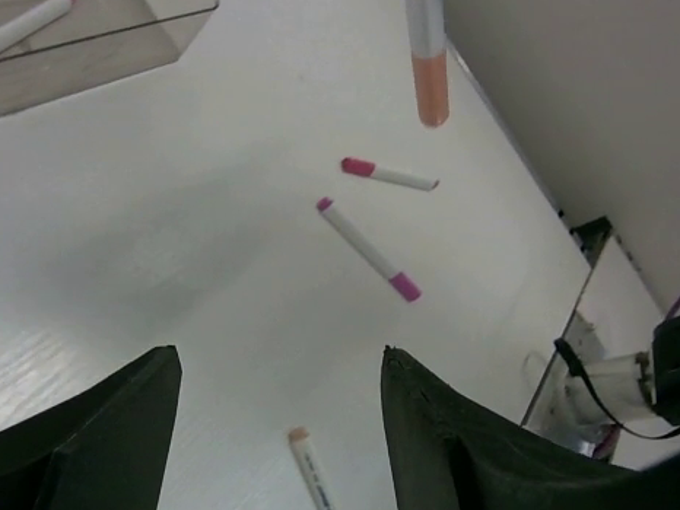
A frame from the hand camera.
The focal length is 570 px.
<question>Please determine how far apart the spot at 591,60 and the spot at 184,432 are. (in centimetres) Answer in a sentence.</question>
<answer>From the spot at 591,60 to the spot at 184,432 it is 68.9 cm.</answer>
<question>Compare the spot at 137,110 with the spot at 184,432: which one is closer to the camera? Answer in a sentence.</question>
<answer>Weighing the spot at 137,110 against the spot at 184,432 for camera distance, the nearer is the spot at 184,432.</answer>
<question>Between the spot at 617,314 and the spot at 334,426, which is further from where the shot was taken? Answer in a sentence.</question>
<answer>Comparing how far the spot at 334,426 and the spot at 617,314 are from the camera, the farther is the spot at 617,314.</answer>
<question>Please compute the straight-line distance between the spot at 561,472 and the spot at 174,153. (in centimetres) Answer in a sentence.</question>
<answer>Going straight from the spot at 561,472 to the spot at 174,153 covers 38.0 cm.</answer>
<question>does the camera sit more than 47 cm from the spot at 591,60
Answer yes or no.</question>
<answer>yes</answer>
<question>What is the distance between the camera and the spot at 174,153? (in centimetres) Answer in a sentence.</question>
<answer>The distance from the camera to the spot at 174,153 is 40.6 cm.</answer>
<question>How far away does the spot at 561,472 sit from the point where this was shot? (in centimetres) Answer in a sentence.</question>
<answer>The picture puts the spot at 561,472 at a depth of 6.8 cm.</answer>
